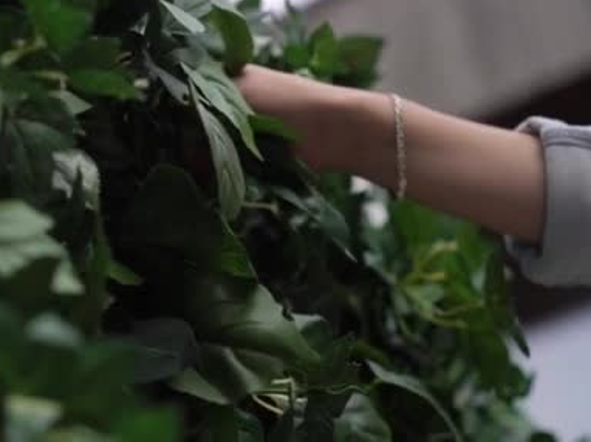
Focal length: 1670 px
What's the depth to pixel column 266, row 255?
100.4 cm

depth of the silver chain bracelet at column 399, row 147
97.3 cm

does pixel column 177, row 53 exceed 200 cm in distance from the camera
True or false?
false

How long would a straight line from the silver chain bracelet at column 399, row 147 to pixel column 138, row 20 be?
21.0 cm

